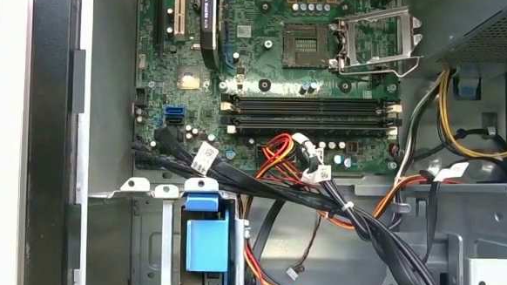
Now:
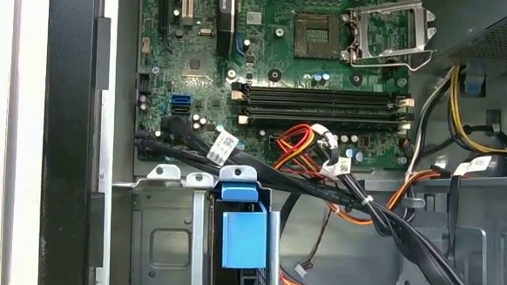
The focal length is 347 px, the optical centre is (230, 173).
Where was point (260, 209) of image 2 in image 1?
[224, 217]
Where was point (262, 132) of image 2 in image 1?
[251, 141]
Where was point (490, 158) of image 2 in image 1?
[467, 164]
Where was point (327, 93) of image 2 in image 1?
[314, 101]
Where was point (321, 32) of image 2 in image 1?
[309, 42]
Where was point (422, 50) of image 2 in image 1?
[408, 56]
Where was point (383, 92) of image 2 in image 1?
[372, 99]
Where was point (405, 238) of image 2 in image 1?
[383, 243]
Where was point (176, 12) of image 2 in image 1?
[169, 29]
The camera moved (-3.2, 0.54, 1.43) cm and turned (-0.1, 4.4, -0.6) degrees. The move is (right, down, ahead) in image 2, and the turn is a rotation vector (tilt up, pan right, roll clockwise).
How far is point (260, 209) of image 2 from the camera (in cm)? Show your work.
Same point in image 1: (224, 217)
Lens distortion: small
With the camera's turn undone = (224, 217) rotated by (0.1, -4.4, 0.6) degrees = (197, 216)
Shift in x = 197 - 260 = -63 px
Pixels from centre = 197 - 230 = -33 px
Depth = (focal length * move right - pixels from centre * move ahead) / shift = (347 * (-3.2) - (-33) * 1.43) / (-63) = (-1110.4 - (-47.19)) / (-63) = -1063.21 / (-63) = 16.9 cm
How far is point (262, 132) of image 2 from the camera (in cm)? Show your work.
Same point in image 1: (251, 141)
Lens distortion: small
With the camera's turn undone = (251, 141) rotated by (0.1, -4.4, 0.6) degrees = (225, 141)
Shift in x = 225 - 262 = -37 px
Pixels from centre = 225 - 230 = -5 px
Depth = (focal length * move right - pixels from centre * move ahead) / shift = (347 * (-3.2) - (-5) * 1.43) / (-37) = (-1110.4 - (-7.15)) / (-37) = -1103.25 / (-37) = 29.8 cm
